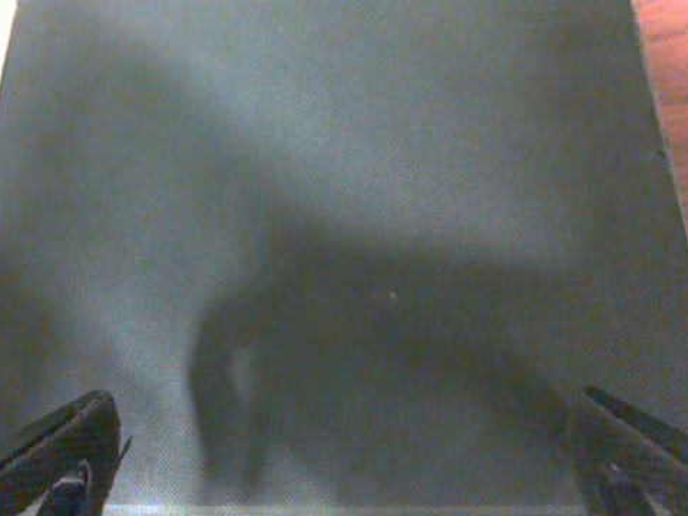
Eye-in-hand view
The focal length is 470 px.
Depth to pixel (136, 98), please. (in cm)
14.4 cm

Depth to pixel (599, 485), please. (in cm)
8.0 cm

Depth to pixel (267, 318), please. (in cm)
11.7 cm

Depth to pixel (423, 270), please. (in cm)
10.9 cm

